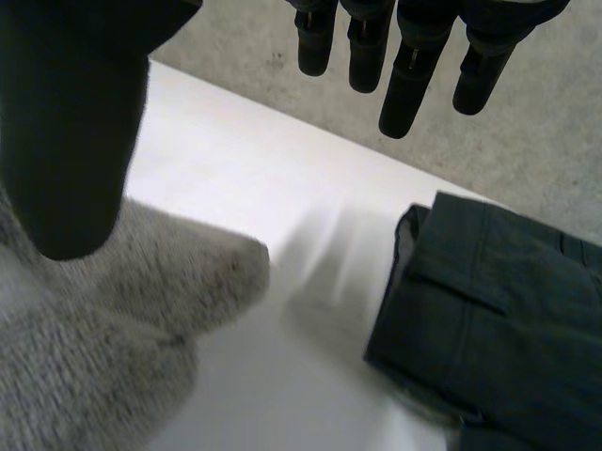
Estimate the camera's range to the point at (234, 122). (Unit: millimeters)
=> 458
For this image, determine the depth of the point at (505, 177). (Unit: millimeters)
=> 511
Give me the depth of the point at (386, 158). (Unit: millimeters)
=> 518
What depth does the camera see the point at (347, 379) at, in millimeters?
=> 254
